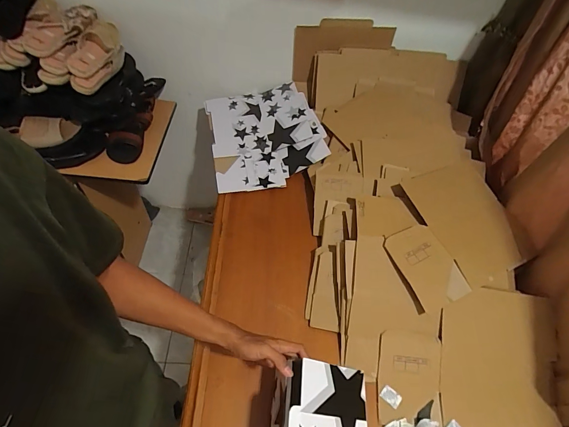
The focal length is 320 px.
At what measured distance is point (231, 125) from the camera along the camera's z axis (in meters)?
1.133

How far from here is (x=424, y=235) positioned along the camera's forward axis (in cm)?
79.3

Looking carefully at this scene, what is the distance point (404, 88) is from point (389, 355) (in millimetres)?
866

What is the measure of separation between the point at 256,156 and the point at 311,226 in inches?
12.29

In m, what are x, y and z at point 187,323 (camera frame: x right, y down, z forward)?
(-0.152, 0.173, 0.498)

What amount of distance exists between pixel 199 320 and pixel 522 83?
1.051 m

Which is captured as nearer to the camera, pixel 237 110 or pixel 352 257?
pixel 352 257

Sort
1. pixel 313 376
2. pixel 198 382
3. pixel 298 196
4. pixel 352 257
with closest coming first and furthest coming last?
pixel 313 376, pixel 198 382, pixel 352 257, pixel 298 196

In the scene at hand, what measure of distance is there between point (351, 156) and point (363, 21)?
1.480 ft

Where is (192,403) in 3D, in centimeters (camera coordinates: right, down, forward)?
(-18.7, 38.7, 64.4)

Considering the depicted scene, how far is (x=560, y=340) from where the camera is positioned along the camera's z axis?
71.1 centimetres

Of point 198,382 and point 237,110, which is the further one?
point 237,110

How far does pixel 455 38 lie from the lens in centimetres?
121.0

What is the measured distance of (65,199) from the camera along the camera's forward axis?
29.6 centimetres

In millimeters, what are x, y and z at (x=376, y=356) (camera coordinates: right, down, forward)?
(203, 317, 705)

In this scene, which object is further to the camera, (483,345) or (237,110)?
(237,110)

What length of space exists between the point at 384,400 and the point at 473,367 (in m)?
0.219

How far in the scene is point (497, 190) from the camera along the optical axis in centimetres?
109.8

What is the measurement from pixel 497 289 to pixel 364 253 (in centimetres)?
32.9

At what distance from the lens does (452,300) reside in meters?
0.731

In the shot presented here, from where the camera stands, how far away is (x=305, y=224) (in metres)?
0.914

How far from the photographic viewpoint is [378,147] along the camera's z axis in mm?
971

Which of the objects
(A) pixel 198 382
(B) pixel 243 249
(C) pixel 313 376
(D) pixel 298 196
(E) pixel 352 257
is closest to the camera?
(C) pixel 313 376
